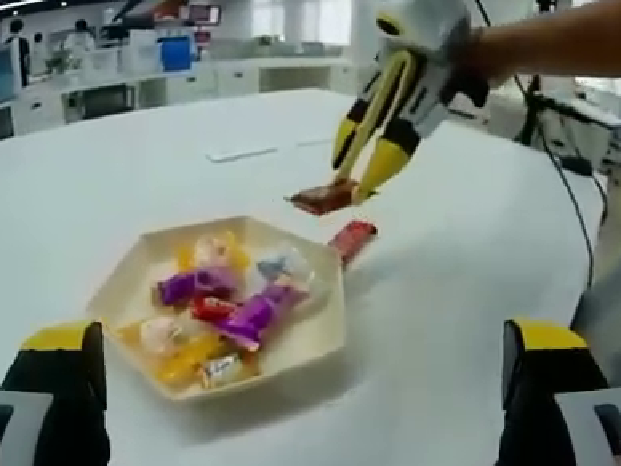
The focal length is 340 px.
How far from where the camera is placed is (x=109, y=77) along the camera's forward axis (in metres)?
1.888

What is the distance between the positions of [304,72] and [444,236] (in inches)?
127.59

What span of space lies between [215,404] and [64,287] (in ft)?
0.671

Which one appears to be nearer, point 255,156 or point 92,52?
point 255,156

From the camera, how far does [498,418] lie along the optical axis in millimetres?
192

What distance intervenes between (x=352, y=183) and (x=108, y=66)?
2378mm

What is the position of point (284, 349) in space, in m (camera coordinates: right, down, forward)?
(-0.019, 0.091, 0.250)

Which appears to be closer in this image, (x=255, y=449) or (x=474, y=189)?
(x=255, y=449)

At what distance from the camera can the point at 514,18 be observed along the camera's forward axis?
333.6cm

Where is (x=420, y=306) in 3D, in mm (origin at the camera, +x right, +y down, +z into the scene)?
(102, 71, 302)

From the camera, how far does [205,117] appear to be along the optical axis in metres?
0.895

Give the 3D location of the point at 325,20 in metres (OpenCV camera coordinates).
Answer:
(0.300, -3.637, 4.991)

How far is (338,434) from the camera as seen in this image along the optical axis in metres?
0.193

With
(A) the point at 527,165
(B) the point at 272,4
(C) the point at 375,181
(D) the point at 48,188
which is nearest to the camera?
(C) the point at 375,181

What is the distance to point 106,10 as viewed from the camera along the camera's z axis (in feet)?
15.591

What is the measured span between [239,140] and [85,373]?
69.1cm

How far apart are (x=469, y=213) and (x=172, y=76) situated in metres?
2.367

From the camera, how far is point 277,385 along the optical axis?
0.742 ft

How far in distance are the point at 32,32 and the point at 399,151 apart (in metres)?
7.624

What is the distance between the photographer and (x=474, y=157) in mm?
684

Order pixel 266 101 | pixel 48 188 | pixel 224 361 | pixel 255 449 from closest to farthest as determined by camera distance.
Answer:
pixel 255 449 < pixel 224 361 < pixel 48 188 < pixel 266 101

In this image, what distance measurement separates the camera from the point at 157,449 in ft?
0.552

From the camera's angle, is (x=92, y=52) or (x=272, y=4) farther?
(x=272, y=4)
